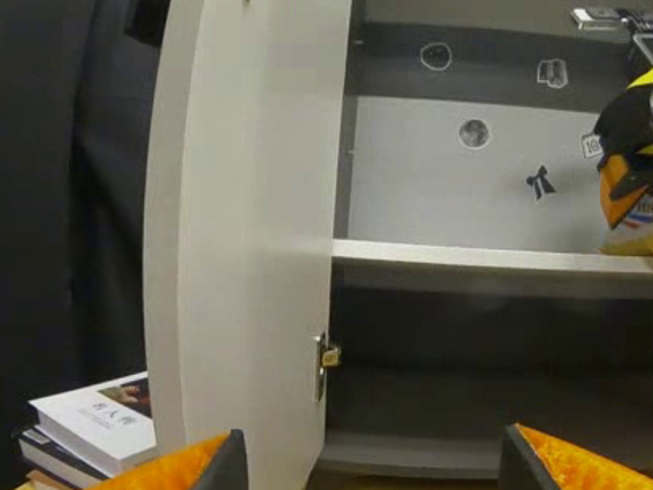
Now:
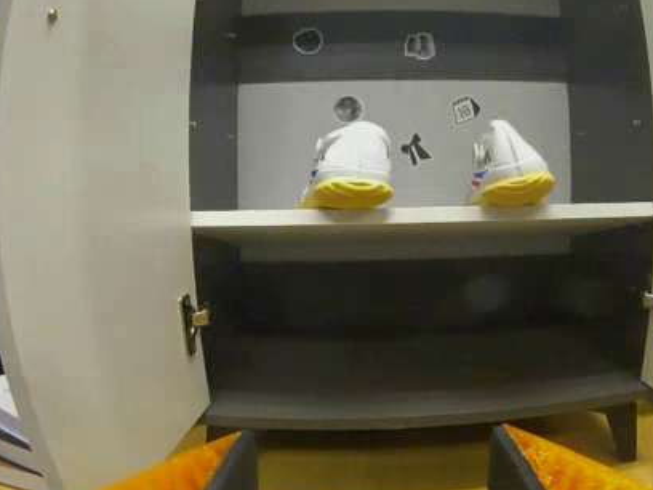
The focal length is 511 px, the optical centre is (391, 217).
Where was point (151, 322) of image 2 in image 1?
[288, 353]
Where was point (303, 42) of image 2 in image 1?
[431, 57]
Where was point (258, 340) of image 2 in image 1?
[366, 374]
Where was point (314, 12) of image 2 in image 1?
[445, 26]
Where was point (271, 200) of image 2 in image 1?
[388, 227]
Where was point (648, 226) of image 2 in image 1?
out of view
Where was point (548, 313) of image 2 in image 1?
[651, 357]
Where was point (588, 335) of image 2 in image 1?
out of view
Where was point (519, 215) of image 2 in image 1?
out of view
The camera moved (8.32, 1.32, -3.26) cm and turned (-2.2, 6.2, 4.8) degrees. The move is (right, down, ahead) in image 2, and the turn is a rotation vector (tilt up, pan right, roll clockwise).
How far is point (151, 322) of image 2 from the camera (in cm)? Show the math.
Same point in image 1: (288, 353)
Lens distortion: too large to triangulate
Depth by eye ≈ 32.3 cm
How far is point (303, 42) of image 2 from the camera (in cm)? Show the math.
Same point in image 1: (431, 57)
Lens distortion: too large to triangulate
Depth by eye ≈ 64.7 cm
